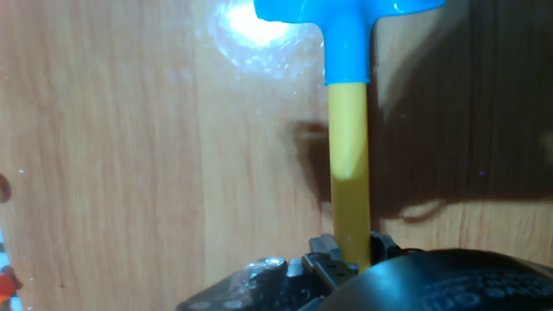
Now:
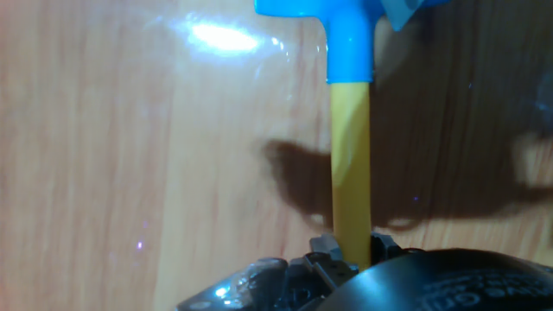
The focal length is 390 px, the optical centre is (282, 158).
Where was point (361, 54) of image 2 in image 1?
moved
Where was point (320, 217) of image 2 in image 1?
hidden
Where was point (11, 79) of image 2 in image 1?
[50, 68]
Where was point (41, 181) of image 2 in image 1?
[91, 162]
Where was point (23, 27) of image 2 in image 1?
[52, 18]
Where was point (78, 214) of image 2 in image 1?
[128, 189]
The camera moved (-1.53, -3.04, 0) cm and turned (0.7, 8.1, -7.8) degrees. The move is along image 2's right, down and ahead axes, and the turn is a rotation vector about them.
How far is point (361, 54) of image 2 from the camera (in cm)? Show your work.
Same point in image 1: it moved, so can't triangulate
Depth: about 17.1 cm
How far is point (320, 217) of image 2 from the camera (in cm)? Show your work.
Same point in image 1: hidden, so can't triangulate
Depth: about 26.1 cm
